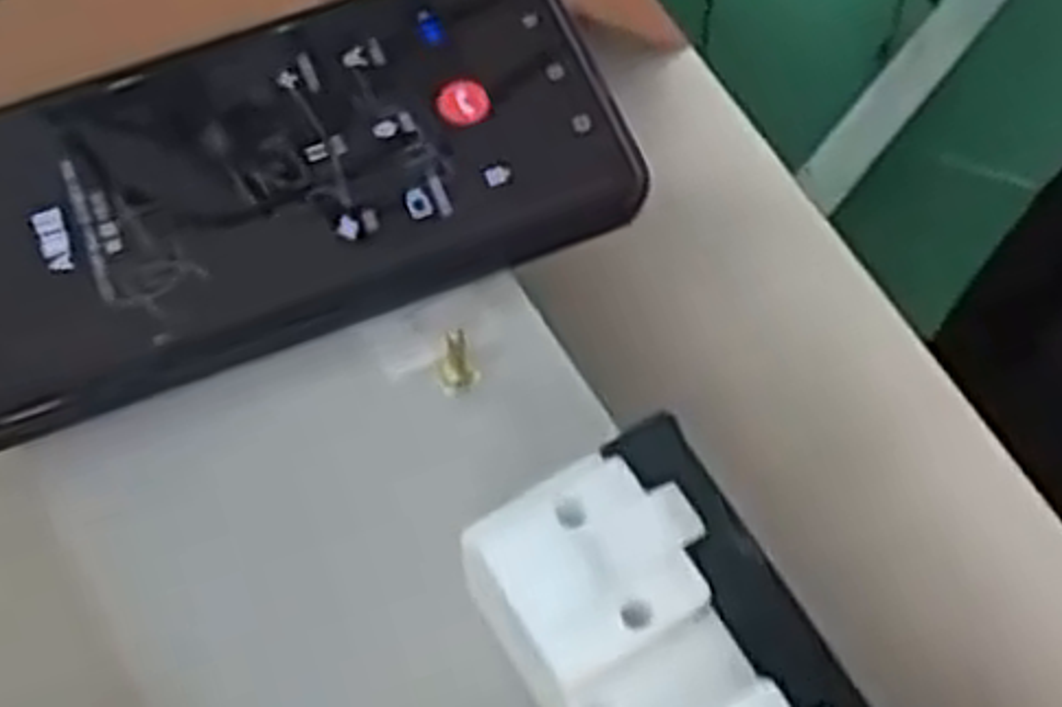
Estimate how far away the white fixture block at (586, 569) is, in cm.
26.4
